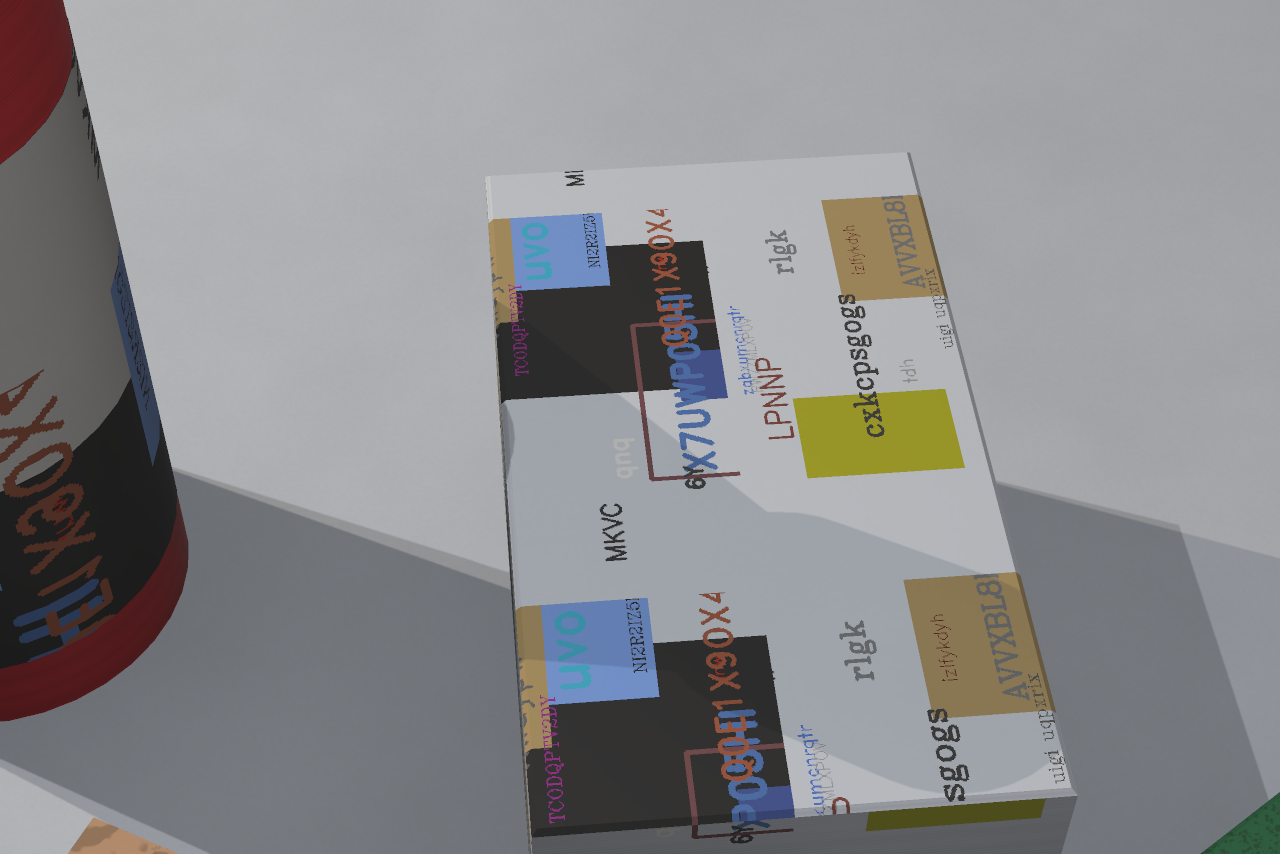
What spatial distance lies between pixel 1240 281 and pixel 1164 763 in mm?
122

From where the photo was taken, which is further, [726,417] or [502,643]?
[502,643]

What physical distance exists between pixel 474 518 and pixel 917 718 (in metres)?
0.140

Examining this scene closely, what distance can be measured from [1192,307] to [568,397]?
174mm

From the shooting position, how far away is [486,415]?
43.2 centimetres

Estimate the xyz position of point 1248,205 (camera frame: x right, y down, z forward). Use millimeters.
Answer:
(130, -47, 473)

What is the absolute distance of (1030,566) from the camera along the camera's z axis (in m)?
0.408

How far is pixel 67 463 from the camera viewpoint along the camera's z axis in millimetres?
350

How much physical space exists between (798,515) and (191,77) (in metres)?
0.238

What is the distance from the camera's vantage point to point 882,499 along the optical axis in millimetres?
319

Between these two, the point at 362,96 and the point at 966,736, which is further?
the point at 362,96

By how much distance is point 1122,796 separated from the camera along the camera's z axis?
37.6 centimetres

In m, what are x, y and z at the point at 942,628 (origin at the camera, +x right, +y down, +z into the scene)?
(0.041, 0.028, 0.304)

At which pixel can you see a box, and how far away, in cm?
[757,523], 31.6 cm

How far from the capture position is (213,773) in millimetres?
377

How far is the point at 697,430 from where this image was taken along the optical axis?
32.7 centimetres

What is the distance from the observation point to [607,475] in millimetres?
321

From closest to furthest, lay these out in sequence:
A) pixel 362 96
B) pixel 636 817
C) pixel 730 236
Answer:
pixel 636 817
pixel 730 236
pixel 362 96
